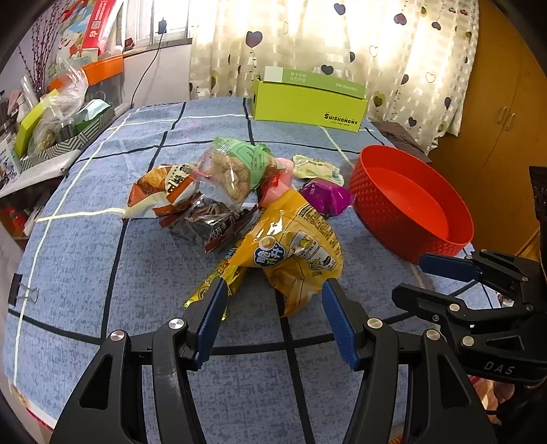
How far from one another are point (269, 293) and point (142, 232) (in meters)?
0.15

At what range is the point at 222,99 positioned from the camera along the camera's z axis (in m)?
0.50

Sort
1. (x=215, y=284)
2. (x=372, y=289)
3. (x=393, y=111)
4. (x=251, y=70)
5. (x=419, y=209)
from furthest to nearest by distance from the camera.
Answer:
1. (x=393, y=111)
2. (x=251, y=70)
3. (x=419, y=209)
4. (x=372, y=289)
5. (x=215, y=284)

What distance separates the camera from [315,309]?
0.570 feet

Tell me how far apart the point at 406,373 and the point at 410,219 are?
15.7 cm

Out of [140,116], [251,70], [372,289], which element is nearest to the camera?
[372,289]

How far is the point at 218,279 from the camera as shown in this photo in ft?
0.36

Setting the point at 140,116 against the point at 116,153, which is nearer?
the point at 116,153

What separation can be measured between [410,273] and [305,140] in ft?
0.99

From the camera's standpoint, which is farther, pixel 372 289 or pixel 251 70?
pixel 251 70

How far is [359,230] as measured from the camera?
242mm

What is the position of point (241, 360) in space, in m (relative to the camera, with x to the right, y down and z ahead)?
(-0.023, 0.101, 0.137)

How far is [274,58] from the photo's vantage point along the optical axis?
527 mm

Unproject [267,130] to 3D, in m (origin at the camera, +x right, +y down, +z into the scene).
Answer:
(-0.009, -0.198, 0.390)

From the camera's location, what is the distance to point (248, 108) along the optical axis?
48.2 centimetres

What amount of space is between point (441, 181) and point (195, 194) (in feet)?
1.34

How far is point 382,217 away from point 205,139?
1.028 ft

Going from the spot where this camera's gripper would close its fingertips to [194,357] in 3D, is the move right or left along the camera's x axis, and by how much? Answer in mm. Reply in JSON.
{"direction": "left", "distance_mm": 28}

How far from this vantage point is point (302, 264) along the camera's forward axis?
0.520 feet

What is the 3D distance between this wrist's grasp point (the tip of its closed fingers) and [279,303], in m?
0.05

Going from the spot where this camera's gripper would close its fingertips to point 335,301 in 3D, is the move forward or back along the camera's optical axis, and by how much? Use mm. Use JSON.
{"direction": "back", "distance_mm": 36}

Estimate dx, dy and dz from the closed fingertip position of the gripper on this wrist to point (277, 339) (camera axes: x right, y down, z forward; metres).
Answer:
(0.005, 0.054, 0.022)

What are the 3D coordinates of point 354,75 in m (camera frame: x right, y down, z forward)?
(0.339, -0.627, 0.640)

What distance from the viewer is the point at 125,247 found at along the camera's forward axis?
0.18m

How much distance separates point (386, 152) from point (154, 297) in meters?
0.40

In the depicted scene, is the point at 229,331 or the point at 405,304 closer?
the point at 405,304

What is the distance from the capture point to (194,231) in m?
0.20
